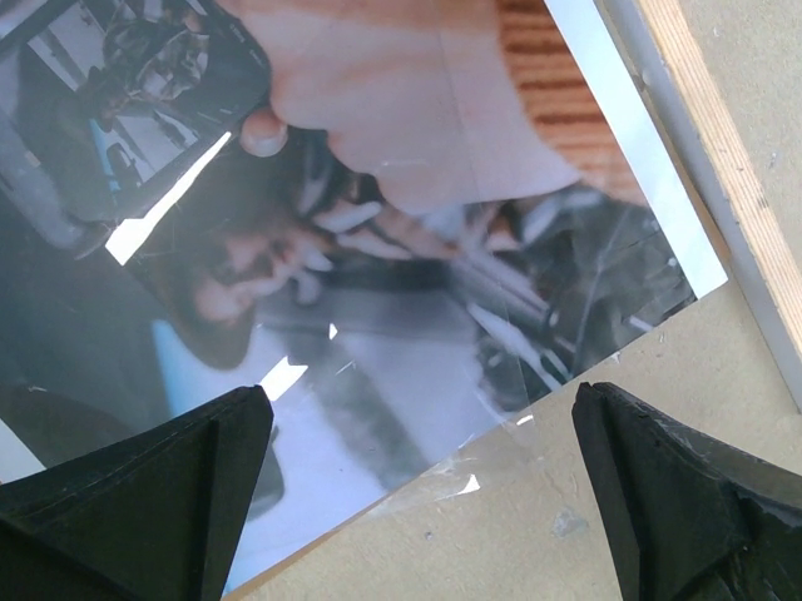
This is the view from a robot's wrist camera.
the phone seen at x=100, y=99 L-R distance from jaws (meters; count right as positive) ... -0.121
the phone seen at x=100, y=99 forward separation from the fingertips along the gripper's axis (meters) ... 0.104
